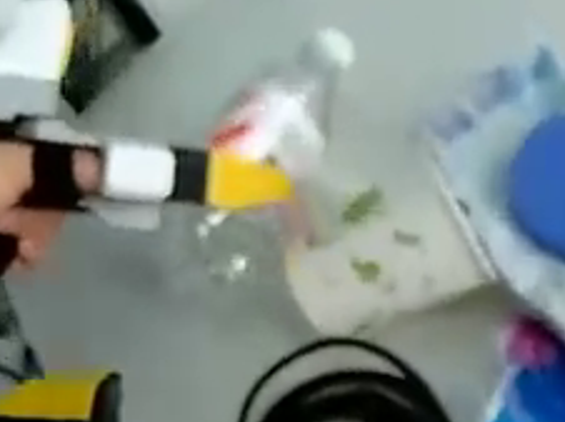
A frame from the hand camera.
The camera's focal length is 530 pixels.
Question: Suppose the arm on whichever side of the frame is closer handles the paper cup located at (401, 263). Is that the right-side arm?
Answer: yes

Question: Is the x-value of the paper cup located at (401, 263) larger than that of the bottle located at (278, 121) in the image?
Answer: yes

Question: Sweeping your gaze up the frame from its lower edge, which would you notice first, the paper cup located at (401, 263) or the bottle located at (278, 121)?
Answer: the paper cup

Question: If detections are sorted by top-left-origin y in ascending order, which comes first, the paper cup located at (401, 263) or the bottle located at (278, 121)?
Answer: the bottle

